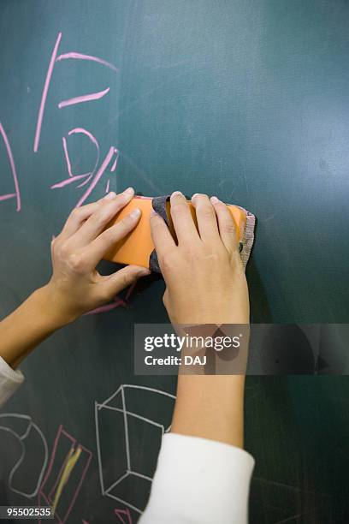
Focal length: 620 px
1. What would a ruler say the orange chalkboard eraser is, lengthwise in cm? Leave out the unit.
14.5
